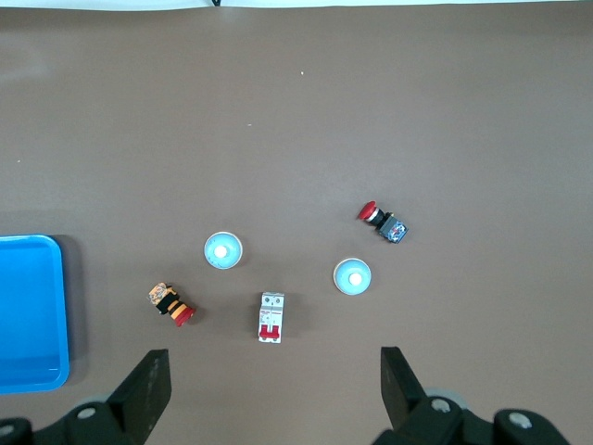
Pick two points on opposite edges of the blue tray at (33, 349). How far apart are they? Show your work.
Physical size ≈ 26.1 cm
Opposite edges: (34, 235), (34, 390)
Size in pixels = 390 - 235 = 155 px
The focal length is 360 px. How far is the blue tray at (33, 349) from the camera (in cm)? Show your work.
Distance from the camera = focal length × physical size / size in pixels = 360 × 26.1 / 155 = 60.6 cm
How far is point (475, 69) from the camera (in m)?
0.621
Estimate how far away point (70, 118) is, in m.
0.616
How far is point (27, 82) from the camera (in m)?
0.614
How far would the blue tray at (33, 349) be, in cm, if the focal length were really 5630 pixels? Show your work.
Distance from the camera = focal length × physical size / size in pixels = 5630 × 26.1 / 155 = 948.0 cm
